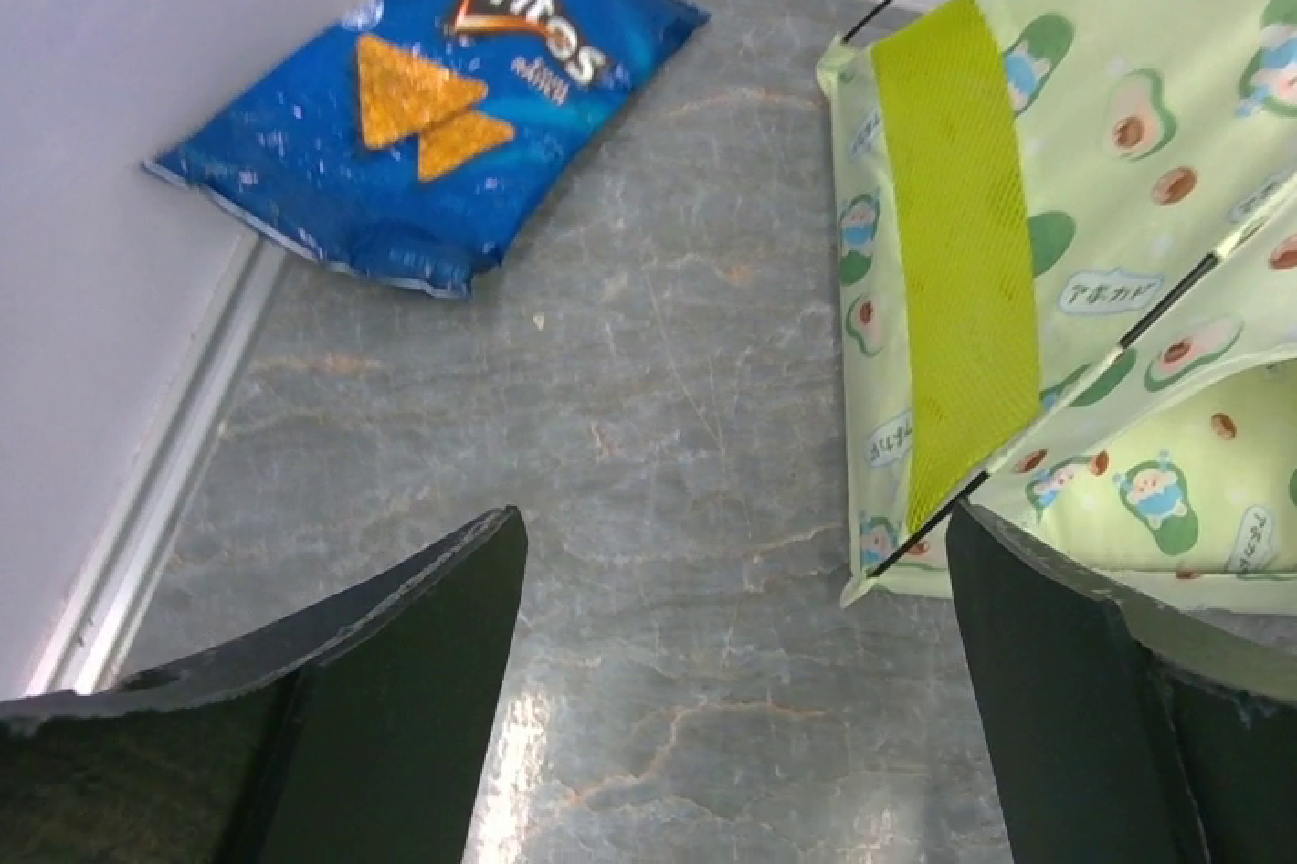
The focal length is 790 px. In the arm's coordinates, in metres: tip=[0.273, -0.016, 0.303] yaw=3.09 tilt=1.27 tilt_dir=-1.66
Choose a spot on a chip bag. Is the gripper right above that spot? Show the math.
Chip bag: at (388, 156)
Going straight down, the gripper lands at: (668, 671)
Gap right in the picture ≈ -0.177 m
Gap up in the picture ≈ 0.281 m
Picture right, in the arm's axes = (cos(yaw), sin(yaw)) = (cos(3.09), sin(3.09)) = (-0.999, 0.052)
Picture up, in the arm's axes = (-sin(yaw), cos(yaw)) = (-0.052, -0.999)
Move = gap right × picture right + gap up × picture up = -0.177 × (-0.999, 0.052) + 0.281 × (-0.052, -0.999) = (0.162, -0.290) m
Target = tip + move = (0.273, -0.016) + (0.162, -0.290) = (0.435, -0.306) m
Length of the move = √(0.162² + (-0.290)²) = 0.332 m
Lined up (within 0.02 m)? 0.332 ≥ 0.02, so no
